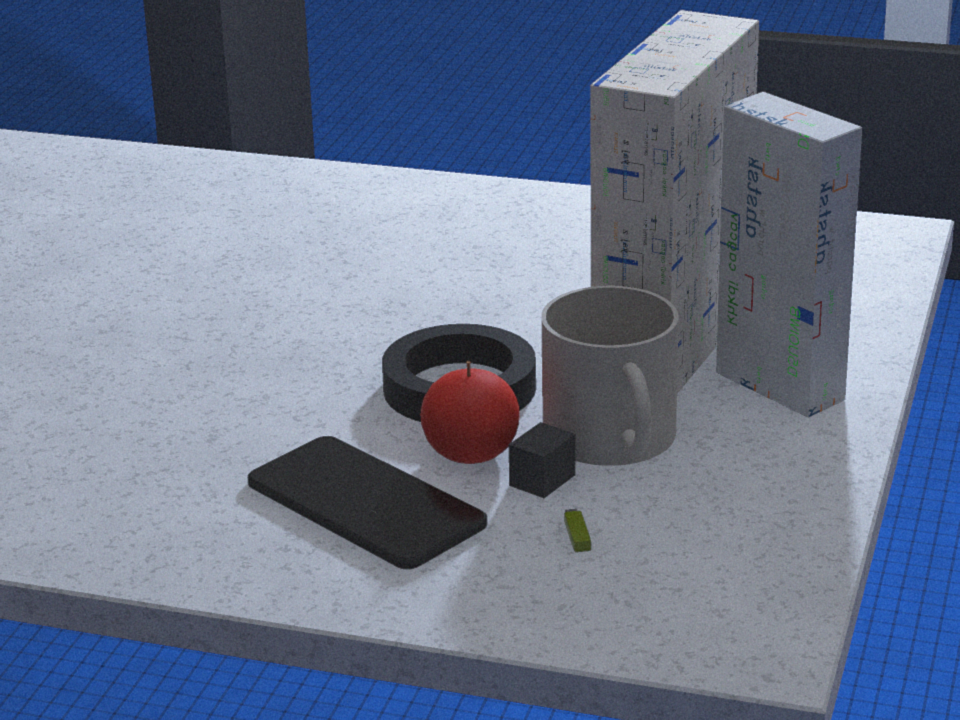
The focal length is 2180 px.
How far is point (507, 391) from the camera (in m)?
1.425
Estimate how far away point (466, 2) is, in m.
4.945
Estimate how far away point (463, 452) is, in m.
1.416
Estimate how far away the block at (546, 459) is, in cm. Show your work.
True size ~ 4.4 cm
Opposite edges: (509, 460), (575, 459)
Size in the image = sqrt((575 - 509)**2 + (460 - 459)**2) = 66 px
Depth = focal length * true size / size in the image = 2180 * 4.4 / 66 = 145.3 cm
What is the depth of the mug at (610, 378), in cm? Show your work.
True size ~ 12.6 cm
Opposite edges: (610, 286), (610, 465)
Size in the image = 465 - 286 = 179 px
Depth = focal length * true size / size in the image = 2180 * 12.6 / 179 = 153.5 cm
